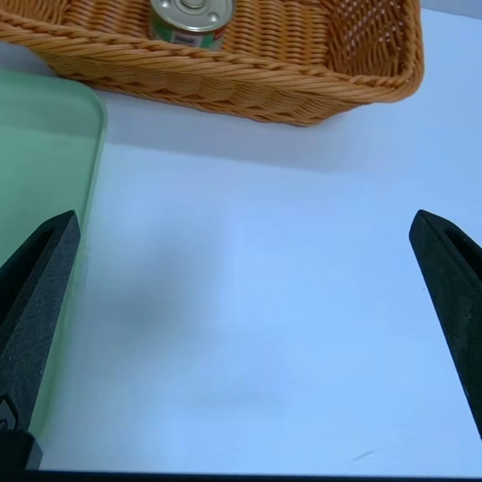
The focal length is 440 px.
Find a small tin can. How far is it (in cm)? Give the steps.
Position in the image: (189, 22)
Edges: (150, 25), (226, 25)
Size in pixels = 226 - 150 = 76 px
True size ≈ 5.7 cm
Distance = focal length · true size / size in pixels = 440 · 5.7 / 76 = 33.0 cm
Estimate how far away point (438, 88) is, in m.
0.395
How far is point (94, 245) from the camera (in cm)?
29.9
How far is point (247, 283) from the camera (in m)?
0.305
